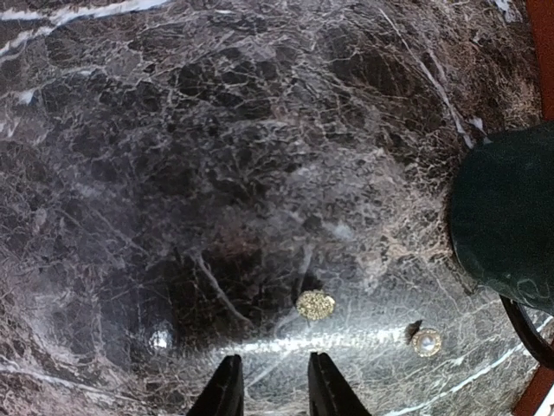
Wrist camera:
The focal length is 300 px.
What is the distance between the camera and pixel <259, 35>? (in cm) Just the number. 10.8
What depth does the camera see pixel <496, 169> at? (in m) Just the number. 0.100
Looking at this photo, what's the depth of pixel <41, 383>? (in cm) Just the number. 10.3
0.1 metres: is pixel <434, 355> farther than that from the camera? yes
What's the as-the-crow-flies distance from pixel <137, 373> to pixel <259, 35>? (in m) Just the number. 0.155
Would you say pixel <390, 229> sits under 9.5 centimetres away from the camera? no
